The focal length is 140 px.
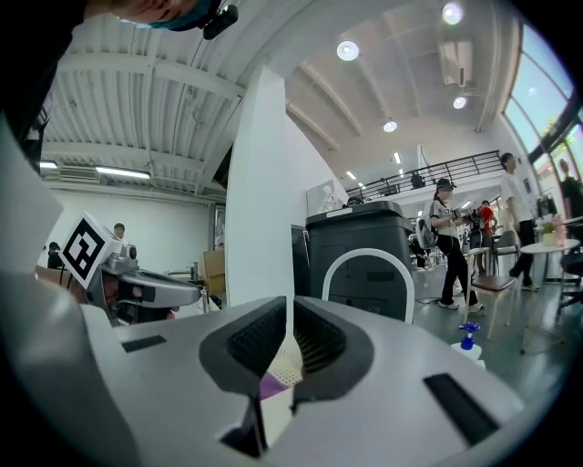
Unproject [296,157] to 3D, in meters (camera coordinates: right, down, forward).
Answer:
(0.058, -1.325, 2.289)

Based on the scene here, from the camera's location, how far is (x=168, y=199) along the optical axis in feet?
9.032

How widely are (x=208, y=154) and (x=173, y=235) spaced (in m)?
2.268

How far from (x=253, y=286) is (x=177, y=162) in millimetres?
2877

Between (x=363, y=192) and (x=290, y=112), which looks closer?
(x=290, y=112)

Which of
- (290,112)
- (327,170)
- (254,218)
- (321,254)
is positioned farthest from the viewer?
(290,112)

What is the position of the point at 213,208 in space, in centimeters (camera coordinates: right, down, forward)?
(-140.0, -40.3, 220.5)

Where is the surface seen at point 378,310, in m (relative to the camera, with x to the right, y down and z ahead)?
(0.371, 0.345, 0.494)

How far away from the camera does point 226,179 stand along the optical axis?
105.52 inches

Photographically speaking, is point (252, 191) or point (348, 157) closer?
point (252, 191)

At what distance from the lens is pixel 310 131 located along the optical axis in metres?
4.601

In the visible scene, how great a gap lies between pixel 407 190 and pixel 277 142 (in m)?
5.351

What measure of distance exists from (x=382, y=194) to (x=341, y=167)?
2.057 m

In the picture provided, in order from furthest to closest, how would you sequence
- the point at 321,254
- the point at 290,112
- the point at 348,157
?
the point at 348,157 > the point at 290,112 > the point at 321,254

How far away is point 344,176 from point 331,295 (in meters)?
6.040

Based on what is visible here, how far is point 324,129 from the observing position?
4.587 m

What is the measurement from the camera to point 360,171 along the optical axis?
514.9cm

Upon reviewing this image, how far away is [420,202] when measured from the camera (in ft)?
12.115

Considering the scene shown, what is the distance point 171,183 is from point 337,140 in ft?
19.885

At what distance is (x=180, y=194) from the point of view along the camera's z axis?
290.8 cm

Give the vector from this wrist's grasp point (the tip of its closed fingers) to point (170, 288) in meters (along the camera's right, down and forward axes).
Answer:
(-0.150, 0.020, 0.027)

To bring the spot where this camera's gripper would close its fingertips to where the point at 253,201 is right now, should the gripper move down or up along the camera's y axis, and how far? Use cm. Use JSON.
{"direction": "up", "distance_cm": 17.5}

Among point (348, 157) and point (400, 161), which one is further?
point (348, 157)

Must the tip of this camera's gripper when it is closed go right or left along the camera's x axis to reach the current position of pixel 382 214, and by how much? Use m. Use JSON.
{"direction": "right", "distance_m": 0.396}

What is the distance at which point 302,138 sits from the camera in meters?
2.574

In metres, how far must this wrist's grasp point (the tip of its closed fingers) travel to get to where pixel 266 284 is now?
0.457

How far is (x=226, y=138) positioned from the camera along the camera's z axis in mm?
1556
